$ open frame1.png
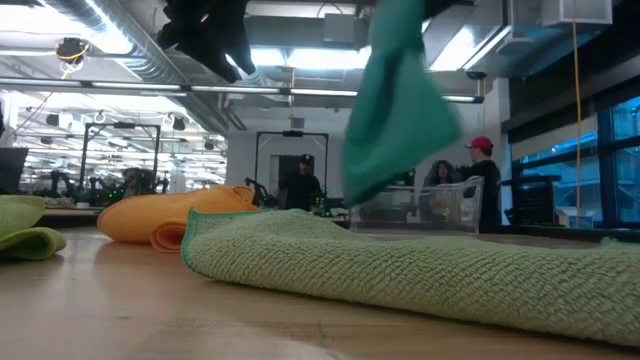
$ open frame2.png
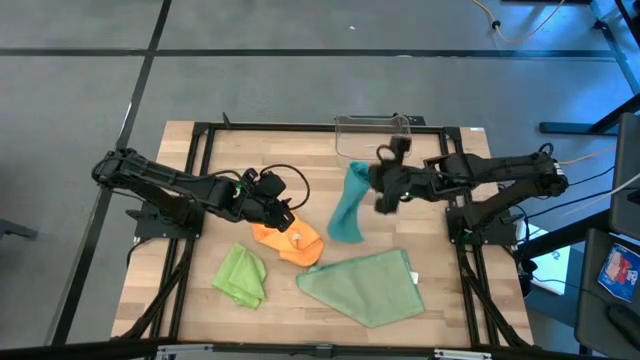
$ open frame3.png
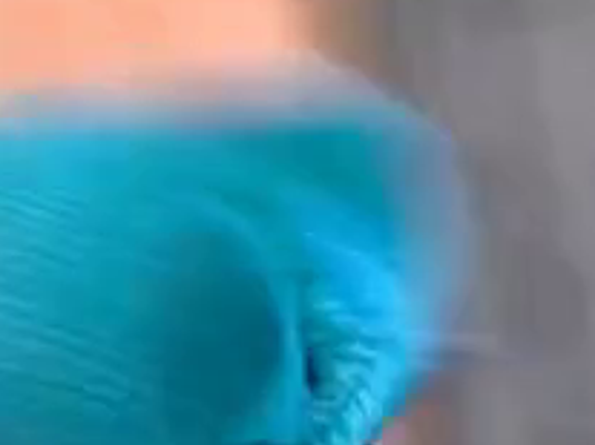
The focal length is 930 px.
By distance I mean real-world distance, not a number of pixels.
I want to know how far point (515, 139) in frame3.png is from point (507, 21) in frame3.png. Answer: 1.0 feet
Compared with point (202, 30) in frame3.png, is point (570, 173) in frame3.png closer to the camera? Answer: no
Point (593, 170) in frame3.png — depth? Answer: 7.7 feet
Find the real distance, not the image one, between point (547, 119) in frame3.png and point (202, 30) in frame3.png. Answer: 6.2 feet
